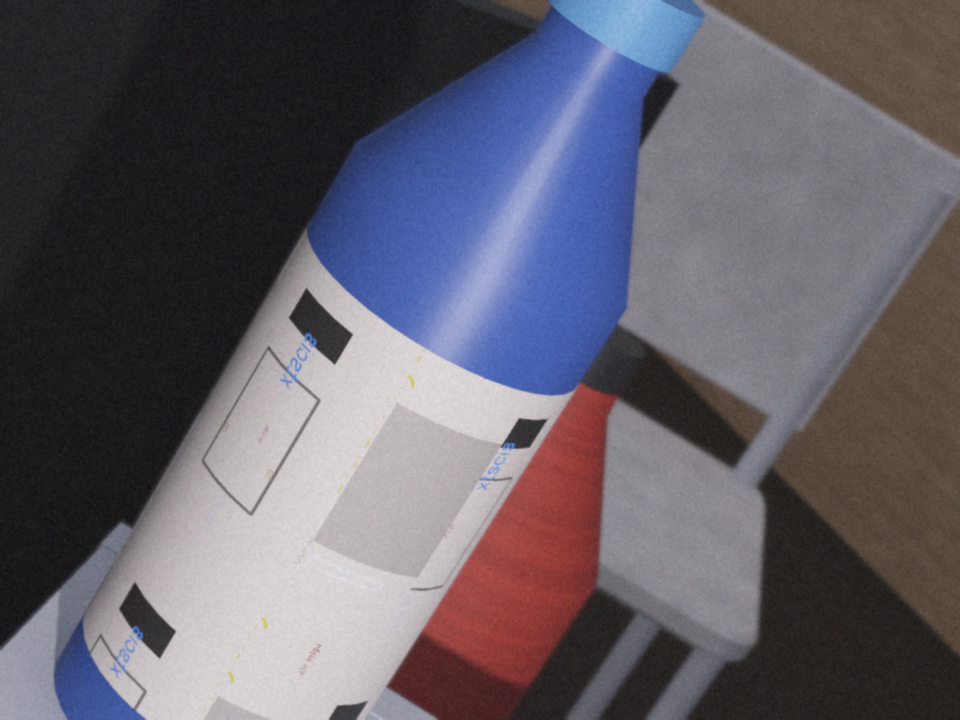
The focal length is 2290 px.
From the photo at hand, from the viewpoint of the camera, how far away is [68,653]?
1.670ft

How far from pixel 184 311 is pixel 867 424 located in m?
3.101

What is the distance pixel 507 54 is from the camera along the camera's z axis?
0.465 metres

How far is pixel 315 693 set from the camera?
0.487 metres

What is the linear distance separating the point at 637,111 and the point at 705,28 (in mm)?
1778

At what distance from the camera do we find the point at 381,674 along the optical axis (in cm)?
49.8

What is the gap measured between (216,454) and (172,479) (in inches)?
0.70

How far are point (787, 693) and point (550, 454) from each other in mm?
2502

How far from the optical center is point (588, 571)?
2.553 feet

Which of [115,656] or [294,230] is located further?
[294,230]

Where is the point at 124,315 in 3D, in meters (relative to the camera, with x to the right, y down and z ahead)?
(-0.142, -0.018, 0.913)

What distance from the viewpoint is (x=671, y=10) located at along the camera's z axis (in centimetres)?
45.1

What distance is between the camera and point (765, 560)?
3.615 m

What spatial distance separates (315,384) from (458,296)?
36mm

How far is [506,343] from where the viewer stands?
45.6 cm

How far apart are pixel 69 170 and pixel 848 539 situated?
318.2 cm

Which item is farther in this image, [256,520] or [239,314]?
[239,314]

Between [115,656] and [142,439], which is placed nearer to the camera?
[115,656]

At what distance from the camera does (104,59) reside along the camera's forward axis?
83.2 cm

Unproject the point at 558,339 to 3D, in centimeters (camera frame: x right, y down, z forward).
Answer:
(1.6, -0.4, 46.1)

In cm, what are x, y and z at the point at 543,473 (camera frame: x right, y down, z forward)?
(2.1, 3.8, 75.8)
